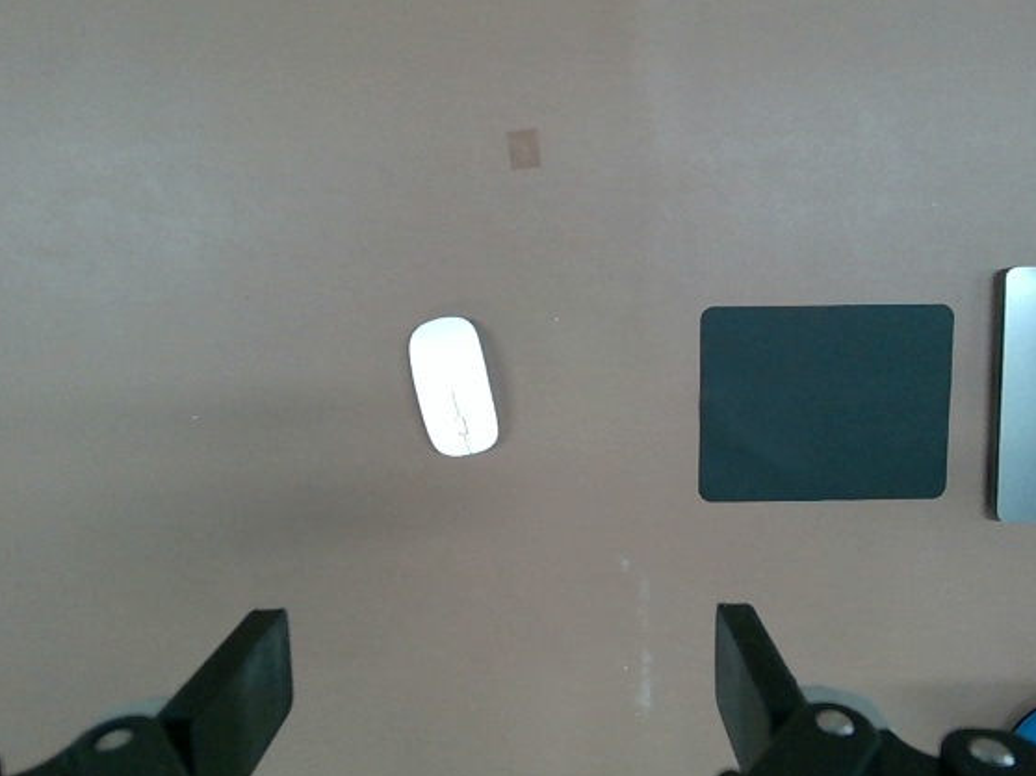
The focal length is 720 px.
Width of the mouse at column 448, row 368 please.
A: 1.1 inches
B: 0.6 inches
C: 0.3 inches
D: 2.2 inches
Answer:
D: 2.2 inches
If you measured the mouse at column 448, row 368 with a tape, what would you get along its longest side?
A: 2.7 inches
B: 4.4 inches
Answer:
B: 4.4 inches
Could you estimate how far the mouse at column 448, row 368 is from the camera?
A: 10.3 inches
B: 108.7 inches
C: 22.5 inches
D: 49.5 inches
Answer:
C: 22.5 inches
